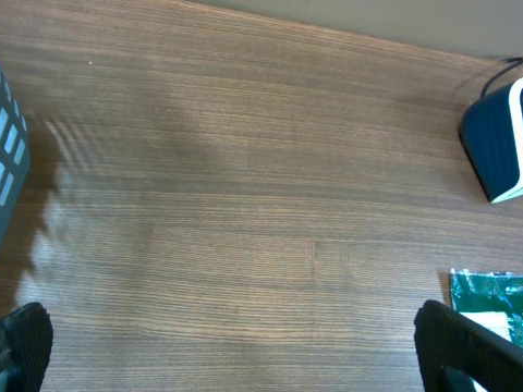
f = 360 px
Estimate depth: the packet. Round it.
about 37 centimeters
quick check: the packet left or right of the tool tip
right
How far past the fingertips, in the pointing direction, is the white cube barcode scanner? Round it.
about 28 centimeters
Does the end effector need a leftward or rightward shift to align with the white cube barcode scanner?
right
